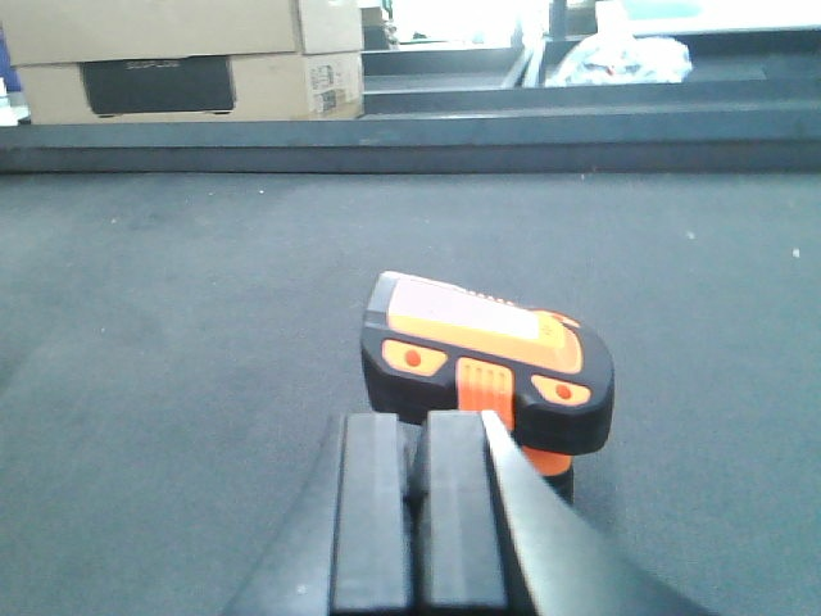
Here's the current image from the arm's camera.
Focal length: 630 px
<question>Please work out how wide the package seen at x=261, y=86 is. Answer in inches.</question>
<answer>4 inches</answer>
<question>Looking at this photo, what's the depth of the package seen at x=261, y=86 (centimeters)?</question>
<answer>92 centimeters</answer>
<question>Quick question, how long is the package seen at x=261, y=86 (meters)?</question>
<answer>0.53 meters</answer>
